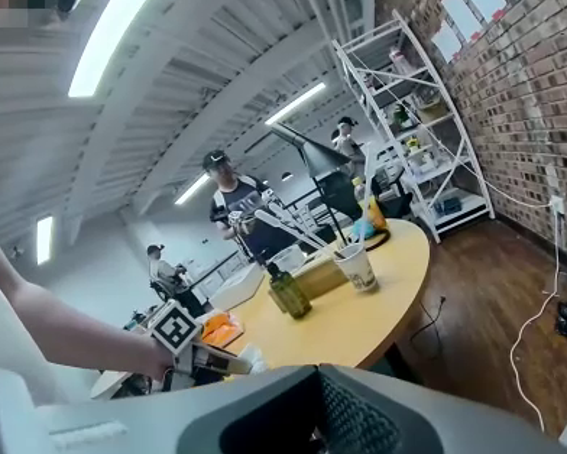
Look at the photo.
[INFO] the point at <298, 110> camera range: 4.24 m
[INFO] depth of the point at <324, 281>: 0.56 m
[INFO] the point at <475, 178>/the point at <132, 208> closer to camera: the point at <475, 178>
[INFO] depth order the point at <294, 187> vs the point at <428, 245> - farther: the point at <294, 187>
